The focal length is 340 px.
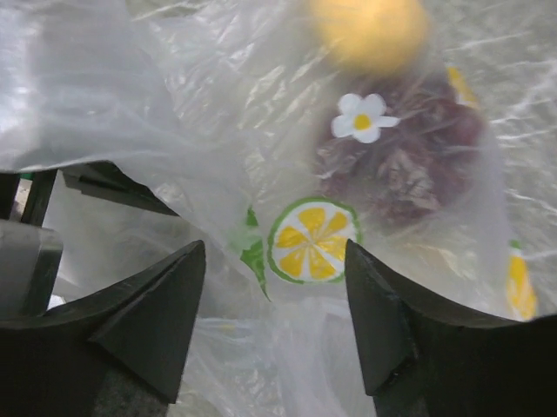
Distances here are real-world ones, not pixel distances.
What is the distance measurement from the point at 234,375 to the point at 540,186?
30.4 centimetres

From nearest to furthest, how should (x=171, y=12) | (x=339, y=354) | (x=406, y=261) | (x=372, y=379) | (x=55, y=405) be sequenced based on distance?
(x=55, y=405), (x=372, y=379), (x=406, y=261), (x=339, y=354), (x=171, y=12)

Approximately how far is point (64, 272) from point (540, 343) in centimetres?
38.1

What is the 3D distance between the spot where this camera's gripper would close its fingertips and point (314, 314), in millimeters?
162

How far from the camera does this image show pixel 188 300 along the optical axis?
0.406ft

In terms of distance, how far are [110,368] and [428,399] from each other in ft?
0.21

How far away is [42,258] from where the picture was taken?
108 millimetres

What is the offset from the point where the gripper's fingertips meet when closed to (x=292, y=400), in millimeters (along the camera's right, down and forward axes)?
(12, 147, 142)

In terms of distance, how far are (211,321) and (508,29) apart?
1.166ft

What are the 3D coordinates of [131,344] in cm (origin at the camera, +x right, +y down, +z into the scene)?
(-3.6, 3.3, 8.0)

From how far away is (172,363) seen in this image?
0.353 feet

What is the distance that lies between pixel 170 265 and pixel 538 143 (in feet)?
1.00

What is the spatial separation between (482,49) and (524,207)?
13.7 cm

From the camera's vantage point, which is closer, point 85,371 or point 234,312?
point 85,371

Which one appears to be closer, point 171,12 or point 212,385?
point 212,385

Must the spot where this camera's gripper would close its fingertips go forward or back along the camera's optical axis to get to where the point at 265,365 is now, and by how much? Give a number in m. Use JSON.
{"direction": "forward", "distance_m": 0.146}

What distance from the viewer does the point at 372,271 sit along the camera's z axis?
0.348 ft

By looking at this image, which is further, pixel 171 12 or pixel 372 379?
pixel 171 12

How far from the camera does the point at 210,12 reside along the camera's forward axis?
32.0 cm

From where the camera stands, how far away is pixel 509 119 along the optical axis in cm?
28.1

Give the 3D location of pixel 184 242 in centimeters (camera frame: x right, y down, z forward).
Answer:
(-9.2, 3.3, 31.4)

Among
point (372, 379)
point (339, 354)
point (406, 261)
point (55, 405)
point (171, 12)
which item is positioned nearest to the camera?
point (55, 405)

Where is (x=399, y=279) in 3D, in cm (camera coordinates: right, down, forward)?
(3.3, 2.1, 10.0)

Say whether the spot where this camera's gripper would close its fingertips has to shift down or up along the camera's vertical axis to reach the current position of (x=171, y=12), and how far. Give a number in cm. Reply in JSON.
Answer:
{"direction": "up", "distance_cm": 20.6}

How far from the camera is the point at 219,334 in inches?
11.83

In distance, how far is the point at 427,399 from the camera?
0.07 metres

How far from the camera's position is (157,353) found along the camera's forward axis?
0.315 feet
